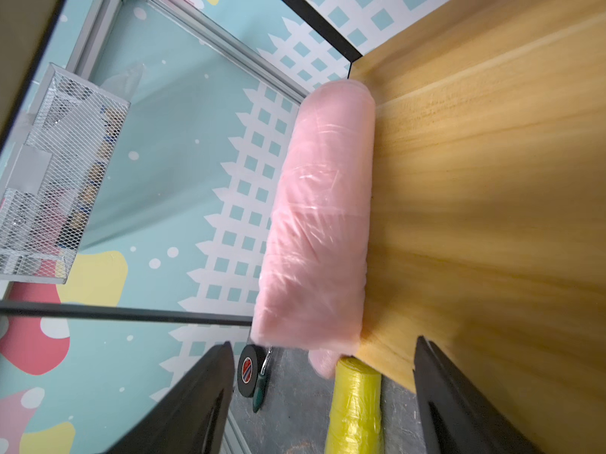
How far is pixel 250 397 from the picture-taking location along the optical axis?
1.631 ft

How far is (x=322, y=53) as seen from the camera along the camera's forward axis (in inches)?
21.23

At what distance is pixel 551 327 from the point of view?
7.8 cm

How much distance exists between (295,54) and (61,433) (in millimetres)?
810

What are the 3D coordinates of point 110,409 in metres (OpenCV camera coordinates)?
(-0.361, 0.322, 0.517)

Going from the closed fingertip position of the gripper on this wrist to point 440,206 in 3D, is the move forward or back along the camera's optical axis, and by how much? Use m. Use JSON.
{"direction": "forward", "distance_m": 0.021}

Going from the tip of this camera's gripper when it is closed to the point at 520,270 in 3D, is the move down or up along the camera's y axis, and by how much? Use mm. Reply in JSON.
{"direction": "up", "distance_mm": 33}

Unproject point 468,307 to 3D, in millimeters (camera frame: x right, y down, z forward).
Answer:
(67, 30, 99)

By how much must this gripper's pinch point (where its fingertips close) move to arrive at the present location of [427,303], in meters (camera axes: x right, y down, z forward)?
(0.049, -0.016, 0.016)

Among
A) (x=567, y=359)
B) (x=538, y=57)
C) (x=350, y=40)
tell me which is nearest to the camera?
(x=567, y=359)

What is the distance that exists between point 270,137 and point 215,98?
152mm

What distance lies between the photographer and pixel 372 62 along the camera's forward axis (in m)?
0.183

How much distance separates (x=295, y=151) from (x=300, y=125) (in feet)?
0.064

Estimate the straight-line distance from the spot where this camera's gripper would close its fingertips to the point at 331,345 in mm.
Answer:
31

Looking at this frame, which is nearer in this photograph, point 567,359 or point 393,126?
point 567,359

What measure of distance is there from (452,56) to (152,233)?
1.853 ft

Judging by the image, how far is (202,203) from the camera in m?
0.584

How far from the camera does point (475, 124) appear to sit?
0.112 metres

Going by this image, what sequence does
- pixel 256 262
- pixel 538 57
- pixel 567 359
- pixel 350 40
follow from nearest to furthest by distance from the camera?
pixel 567 359 → pixel 538 57 → pixel 350 40 → pixel 256 262

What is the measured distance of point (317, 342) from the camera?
0.405 feet

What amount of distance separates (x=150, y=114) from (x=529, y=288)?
2.041ft

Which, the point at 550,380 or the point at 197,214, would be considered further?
the point at 197,214

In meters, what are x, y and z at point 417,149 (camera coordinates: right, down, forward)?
(0.063, -0.040, 0.135)

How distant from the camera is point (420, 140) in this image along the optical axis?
0.134 m

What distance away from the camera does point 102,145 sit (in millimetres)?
374

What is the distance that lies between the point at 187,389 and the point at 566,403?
11.0 cm
